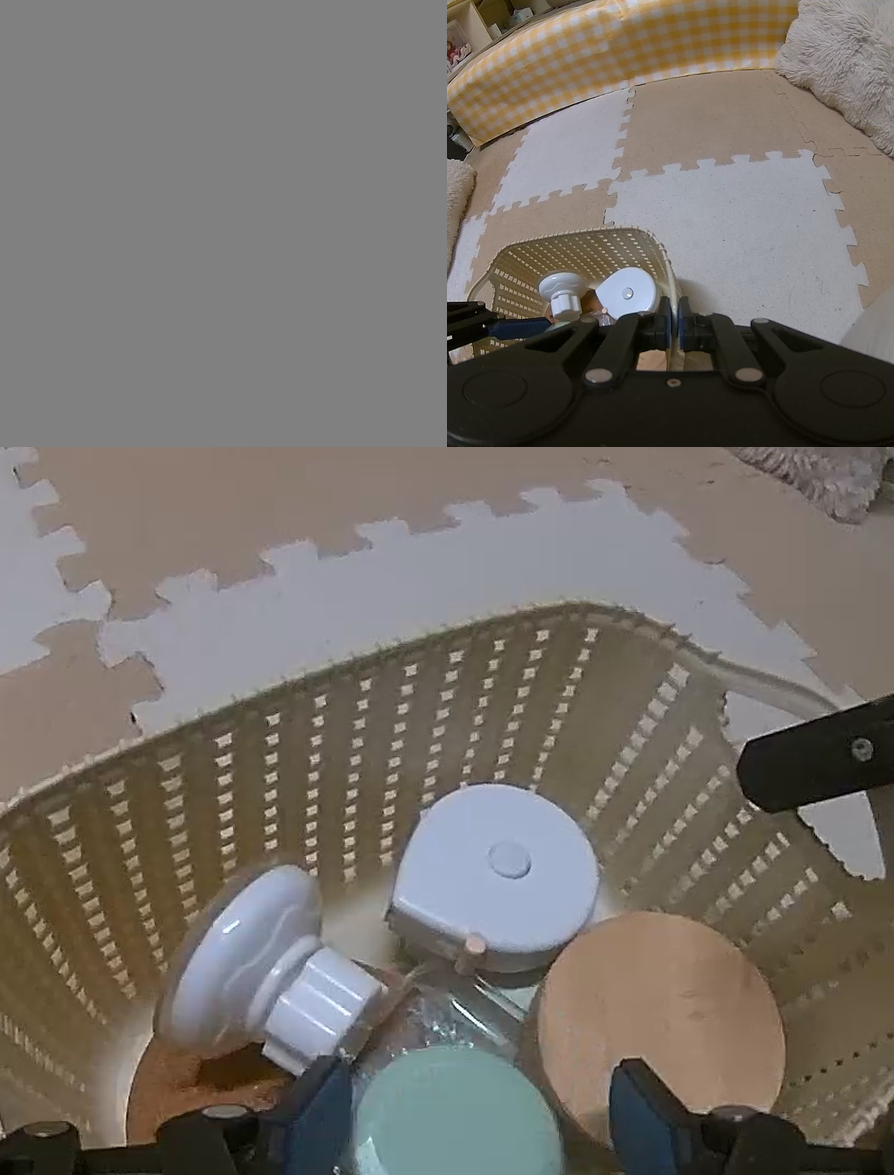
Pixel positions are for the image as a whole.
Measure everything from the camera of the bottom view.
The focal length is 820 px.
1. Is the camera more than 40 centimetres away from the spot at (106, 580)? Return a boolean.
false
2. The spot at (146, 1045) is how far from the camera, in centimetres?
approximately 20.5 centimetres
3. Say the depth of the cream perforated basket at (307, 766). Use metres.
approximately 0.187 metres
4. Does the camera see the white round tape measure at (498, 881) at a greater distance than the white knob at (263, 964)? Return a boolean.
true
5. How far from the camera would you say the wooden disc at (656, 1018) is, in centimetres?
approximately 19.3 centimetres
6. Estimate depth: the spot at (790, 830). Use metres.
approximately 0.196 metres
